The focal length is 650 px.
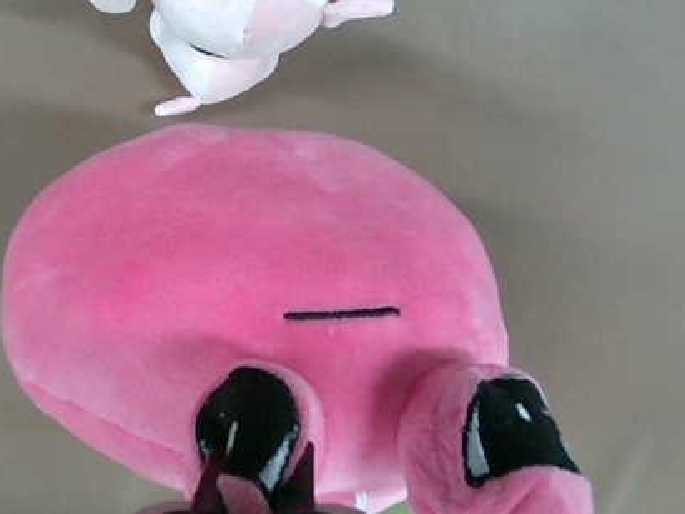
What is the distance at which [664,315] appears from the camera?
72.1cm

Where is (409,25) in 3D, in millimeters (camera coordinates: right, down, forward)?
(54, -187, 525)

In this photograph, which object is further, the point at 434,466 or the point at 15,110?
the point at 15,110

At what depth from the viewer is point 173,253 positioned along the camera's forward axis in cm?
18.2

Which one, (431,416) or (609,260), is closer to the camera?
(431,416)

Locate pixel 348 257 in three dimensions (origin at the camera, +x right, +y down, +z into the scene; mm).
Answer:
(1, 0, 187)

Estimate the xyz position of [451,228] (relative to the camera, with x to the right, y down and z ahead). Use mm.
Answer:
(34, -9, 205)

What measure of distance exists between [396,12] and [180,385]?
42.4cm

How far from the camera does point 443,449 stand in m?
0.157

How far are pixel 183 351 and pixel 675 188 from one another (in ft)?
2.045

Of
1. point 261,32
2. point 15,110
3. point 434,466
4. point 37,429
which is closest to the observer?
point 434,466

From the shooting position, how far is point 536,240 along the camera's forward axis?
0.636 metres

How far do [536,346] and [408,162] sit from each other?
10.05 inches

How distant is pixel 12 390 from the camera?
0.534 m

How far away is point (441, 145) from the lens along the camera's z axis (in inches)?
22.48

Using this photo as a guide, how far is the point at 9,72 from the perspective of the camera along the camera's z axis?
0.450m

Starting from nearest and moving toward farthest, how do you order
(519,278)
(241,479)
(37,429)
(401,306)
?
(241,479) < (401,306) < (37,429) < (519,278)

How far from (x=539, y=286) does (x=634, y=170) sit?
0.470 ft

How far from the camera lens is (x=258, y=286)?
0.594ft

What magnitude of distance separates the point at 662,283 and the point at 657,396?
5.85 inches

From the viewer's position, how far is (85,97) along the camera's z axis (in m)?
0.471

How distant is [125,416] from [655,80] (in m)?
0.596

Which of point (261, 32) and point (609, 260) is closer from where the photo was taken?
point (261, 32)
